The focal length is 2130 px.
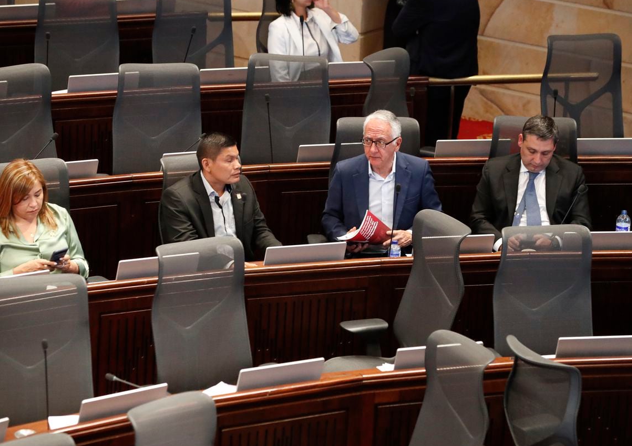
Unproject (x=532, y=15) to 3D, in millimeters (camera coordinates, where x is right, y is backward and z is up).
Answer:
(1434, -14088, 1378)

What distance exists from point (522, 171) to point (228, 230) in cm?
147

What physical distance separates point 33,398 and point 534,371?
163cm

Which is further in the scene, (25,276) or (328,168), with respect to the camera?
(328,168)

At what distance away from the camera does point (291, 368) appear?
671 cm

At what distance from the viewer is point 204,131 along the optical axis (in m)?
10.9

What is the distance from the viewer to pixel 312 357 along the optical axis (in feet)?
26.8

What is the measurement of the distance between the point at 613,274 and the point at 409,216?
0.98 metres

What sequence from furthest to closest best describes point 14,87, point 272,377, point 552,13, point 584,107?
point 552,13 > point 584,107 > point 14,87 > point 272,377

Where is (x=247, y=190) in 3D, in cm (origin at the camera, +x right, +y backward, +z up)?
(-28, -884, 14)

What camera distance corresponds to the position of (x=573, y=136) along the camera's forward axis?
9.71 metres

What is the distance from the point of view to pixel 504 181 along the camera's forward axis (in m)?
9.33

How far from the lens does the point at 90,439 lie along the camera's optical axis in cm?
608

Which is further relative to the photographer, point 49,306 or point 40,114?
point 40,114

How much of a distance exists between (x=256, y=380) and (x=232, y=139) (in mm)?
2008

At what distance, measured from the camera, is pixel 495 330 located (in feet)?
25.7

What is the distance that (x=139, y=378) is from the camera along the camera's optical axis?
7.80 meters

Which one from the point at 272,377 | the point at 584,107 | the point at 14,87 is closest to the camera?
the point at 272,377

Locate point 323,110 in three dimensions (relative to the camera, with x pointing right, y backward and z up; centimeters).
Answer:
(4, -1039, 55)

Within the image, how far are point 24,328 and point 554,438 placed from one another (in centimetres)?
172

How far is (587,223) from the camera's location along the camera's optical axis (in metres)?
9.28

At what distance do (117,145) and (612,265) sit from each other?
2.43 m

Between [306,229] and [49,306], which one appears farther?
[306,229]
